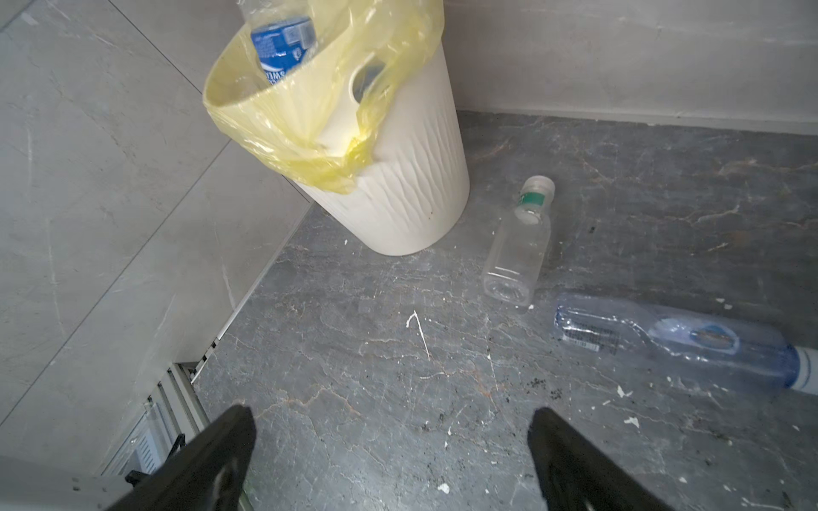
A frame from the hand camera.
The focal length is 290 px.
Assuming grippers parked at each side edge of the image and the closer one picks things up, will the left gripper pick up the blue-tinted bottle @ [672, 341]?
No.
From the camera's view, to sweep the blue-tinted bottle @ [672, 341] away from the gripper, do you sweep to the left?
No.
